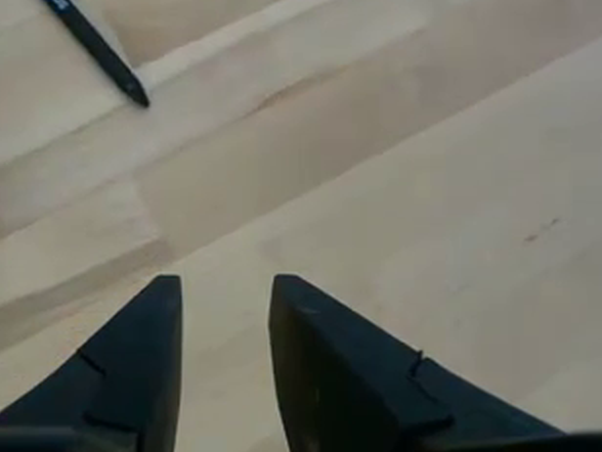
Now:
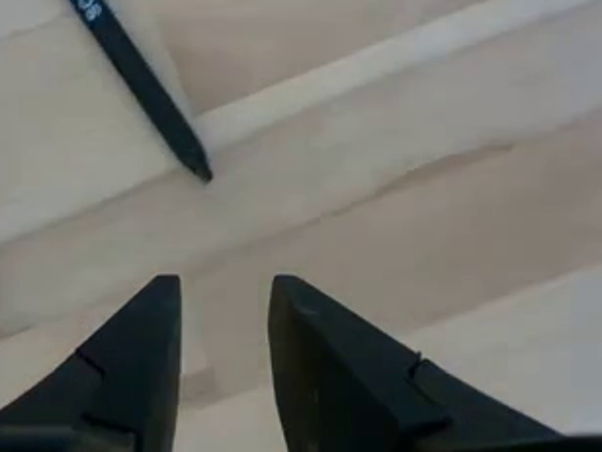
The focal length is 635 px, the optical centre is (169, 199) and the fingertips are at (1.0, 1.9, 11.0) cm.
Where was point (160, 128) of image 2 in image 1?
[113, 77]
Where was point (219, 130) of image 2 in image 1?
[150, 76]
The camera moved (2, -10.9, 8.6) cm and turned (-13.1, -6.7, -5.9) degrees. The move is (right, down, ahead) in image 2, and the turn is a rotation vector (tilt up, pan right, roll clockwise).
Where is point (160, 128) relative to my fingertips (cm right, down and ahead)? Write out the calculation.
Match in image 1: (113, 77)
Lens distortion: small
With the camera's turn undone = (113, 77) rotated by (13.1, 6.7, 5.9) degrees = (208, -84)
Shift in y = -84 - 128 = -212 px
Pixels from centre = -84 - 199 = -283 px
Depth = (focal length * move down - pixels from centre * move ahead) / shift = (635 * (-10.9) - (-283) * 8.6) / (-212) = (-6921.5 - (-2433.8)) / (-212) = -4487.7 / (-212) = 21.2 cm
Right of the camera = (x - centre x) * depth / focal length = (160 - 169) * 21.2 / 635 = -0.3 cm
Down from the camera = (y - centre y) * depth / focal length = (128 - 199) * 21.2 / 635 = -2.4 cm
From the fingertips = (right, down, depth) - fingertips = (-0.3, -2.4, 21.2) - (1.0, 1.9, 11.0) = (-1.3, -4.3, 10.2) cm
Would the fingertips close on that exact spot? no
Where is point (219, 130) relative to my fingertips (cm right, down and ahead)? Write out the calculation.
Match in image 1: (150, 76)
Lens distortion: small
With the camera's turn undone = (150, 76) rotated by (13.1, 6.7, 5.9) degrees = (248, -83)
Shift in y = -83 - 130 = -213 px
Pixels from centre = -83 - 199 = -282 px
Depth = (focal length * move down - pixels from centre * move ahead) / shift = (635 * (-10.9) - (-282) * 8.6) / (-213) = (-6921.5 - (-2425.2)) / (-213) = -4496.3 / (-213) = 21.1 cm
Right of the camera = (x - centre x) * depth / focal length = (219 - 169) * 21.1 / 635 = 1.7 cm
Down from the camera = (y - centre y) * depth / focal length = (130 - 199) * 21.1 / 635 = -2.3 cm
From the fingertips = (right, down, depth) - fingertips = (1.7, -2.3, 21.1) - (1.0, 1.9, 11.0) = (0.7, -4.2, 10.1) cm
Would the fingertips close on that exact spot? no
